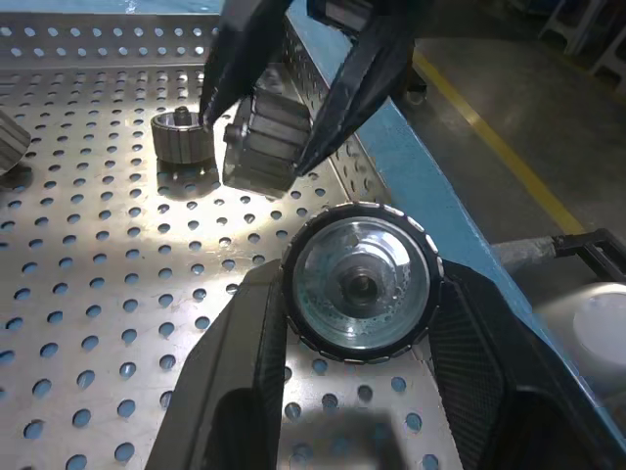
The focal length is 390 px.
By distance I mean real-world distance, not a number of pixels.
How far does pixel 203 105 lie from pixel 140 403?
106mm

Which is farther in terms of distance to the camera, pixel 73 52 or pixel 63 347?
pixel 73 52

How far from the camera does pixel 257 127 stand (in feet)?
0.394

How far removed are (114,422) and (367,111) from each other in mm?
134

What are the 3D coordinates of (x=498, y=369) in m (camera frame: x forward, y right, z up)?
(0.063, 0.031, -0.022)

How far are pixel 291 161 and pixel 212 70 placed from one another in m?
0.038

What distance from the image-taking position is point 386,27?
0.115 metres

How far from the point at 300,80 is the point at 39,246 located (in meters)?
0.206

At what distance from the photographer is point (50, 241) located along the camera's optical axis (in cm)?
18.2

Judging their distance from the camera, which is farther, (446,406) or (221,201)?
(221,201)

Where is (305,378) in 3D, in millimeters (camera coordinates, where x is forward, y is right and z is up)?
(146, -2, -54)

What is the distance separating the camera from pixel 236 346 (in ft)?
0.229

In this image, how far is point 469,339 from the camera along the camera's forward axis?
76 millimetres

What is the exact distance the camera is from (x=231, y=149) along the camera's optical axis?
12.8 cm

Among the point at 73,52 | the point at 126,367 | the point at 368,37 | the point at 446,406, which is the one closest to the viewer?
the point at 446,406

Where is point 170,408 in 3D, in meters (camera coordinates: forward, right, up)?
(0.061, -0.023, -0.028)

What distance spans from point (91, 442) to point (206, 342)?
90 mm

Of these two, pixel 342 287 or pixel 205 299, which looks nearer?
pixel 342 287

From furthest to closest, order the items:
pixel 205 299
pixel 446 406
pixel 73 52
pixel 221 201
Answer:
1. pixel 73 52
2. pixel 221 201
3. pixel 205 299
4. pixel 446 406

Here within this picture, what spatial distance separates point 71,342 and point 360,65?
0.483ft

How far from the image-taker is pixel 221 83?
120 mm

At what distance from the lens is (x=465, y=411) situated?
76mm

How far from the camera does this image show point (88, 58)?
0.292 m
